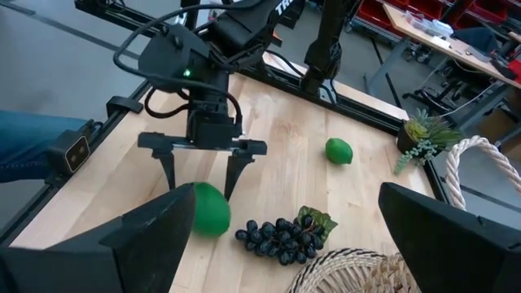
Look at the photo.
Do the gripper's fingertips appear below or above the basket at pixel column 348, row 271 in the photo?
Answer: above
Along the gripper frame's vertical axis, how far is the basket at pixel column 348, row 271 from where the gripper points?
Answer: down by 280 millimetres
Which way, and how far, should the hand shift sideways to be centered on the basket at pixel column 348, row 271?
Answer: right by 129 millimetres
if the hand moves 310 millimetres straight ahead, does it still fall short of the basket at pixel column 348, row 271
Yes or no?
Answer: no
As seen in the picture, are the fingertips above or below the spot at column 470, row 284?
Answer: above
